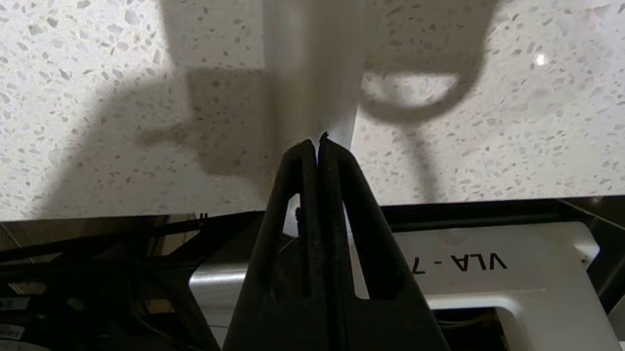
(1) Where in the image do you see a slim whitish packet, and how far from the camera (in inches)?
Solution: (314,39), 6.2 inches
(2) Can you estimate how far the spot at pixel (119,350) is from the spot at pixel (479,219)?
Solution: 13.1 inches
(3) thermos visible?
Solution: No
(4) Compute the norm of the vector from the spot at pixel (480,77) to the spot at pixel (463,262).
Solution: 6.3 inches
